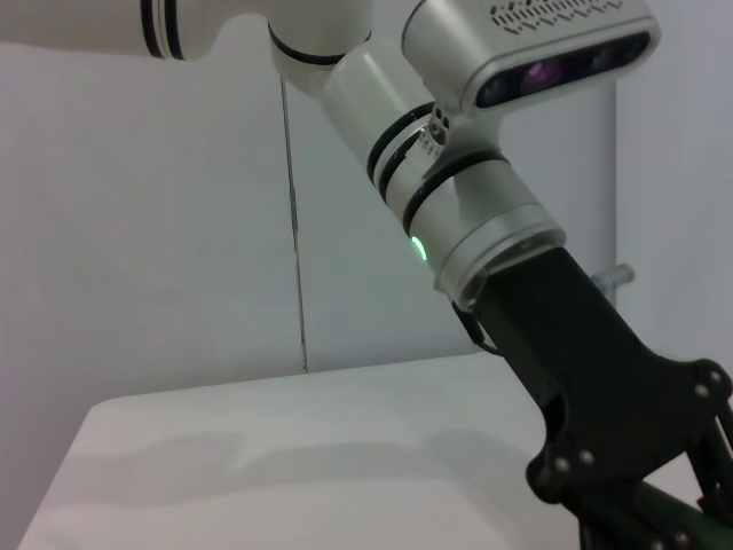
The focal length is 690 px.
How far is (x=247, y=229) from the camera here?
2.339 ft

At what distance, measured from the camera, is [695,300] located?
2.247ft

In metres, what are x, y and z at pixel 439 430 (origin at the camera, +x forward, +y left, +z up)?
(0.585, -0.055, -0.129)

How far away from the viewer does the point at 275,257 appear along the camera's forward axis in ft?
2.38

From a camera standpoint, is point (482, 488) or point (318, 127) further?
point (318, 127)

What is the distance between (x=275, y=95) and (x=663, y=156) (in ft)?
1.29

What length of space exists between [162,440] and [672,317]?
0.51m

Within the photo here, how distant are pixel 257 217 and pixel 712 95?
1.464 feet

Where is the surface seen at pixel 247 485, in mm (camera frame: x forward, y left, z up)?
(494, 89, -148)

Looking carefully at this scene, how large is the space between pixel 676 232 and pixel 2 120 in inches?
25.73

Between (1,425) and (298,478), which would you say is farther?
(1,425)

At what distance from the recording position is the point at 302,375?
754mm

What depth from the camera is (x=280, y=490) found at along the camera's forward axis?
484 millimetres

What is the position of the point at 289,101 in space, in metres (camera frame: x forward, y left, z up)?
(0.694, 0.085, 0.175)

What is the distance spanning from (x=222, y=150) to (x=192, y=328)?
18.6cm

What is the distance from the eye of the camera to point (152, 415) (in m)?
0.65

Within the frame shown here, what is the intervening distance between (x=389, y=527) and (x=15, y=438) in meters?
0.46

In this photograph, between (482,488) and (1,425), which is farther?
(1,425)

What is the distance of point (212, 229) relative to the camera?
70.5 centimetres

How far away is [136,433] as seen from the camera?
0.60 metres

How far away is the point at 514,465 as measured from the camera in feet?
1.68
